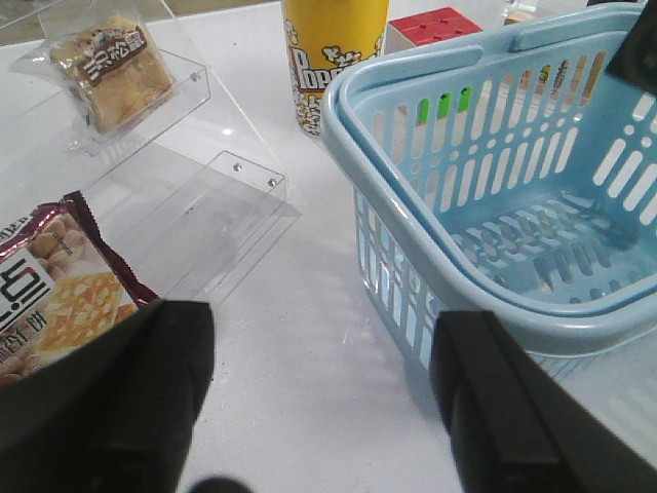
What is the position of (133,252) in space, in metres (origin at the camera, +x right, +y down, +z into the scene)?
(-0.182, 0.026, 0.472)

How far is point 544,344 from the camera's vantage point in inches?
8.42

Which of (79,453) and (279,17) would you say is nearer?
(79,453)

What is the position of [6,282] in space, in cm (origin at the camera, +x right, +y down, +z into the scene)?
(-19.5, 3.6, 30.7)

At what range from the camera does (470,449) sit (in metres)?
0.085

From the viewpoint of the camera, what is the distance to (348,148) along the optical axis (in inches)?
11.28

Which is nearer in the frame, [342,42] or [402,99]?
[402,99]

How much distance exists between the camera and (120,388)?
84mm

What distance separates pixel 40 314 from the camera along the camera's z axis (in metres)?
0.327

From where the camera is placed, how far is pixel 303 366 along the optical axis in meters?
0.397

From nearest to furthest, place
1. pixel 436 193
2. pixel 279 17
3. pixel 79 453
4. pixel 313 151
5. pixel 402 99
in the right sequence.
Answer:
pixel 79 453 < pixel 402 99 < pixel 436 193 < pixel 313 151 < pixel 279 17

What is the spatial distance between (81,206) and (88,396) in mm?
303

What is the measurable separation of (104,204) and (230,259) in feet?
0.504

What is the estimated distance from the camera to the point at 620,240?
0.475 meters

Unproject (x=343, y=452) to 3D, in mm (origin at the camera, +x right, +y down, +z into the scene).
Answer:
(10, 160, 354)

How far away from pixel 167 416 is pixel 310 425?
0.308 meters

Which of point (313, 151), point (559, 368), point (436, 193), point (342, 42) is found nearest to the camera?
point (559, 368)

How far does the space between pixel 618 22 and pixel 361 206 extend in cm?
26.0

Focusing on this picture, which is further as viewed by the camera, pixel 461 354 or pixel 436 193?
pixel 436 193

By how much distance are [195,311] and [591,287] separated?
1.374ft

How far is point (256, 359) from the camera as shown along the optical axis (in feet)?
1.311

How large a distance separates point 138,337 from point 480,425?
0.205ft

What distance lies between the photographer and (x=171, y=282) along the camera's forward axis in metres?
0.449
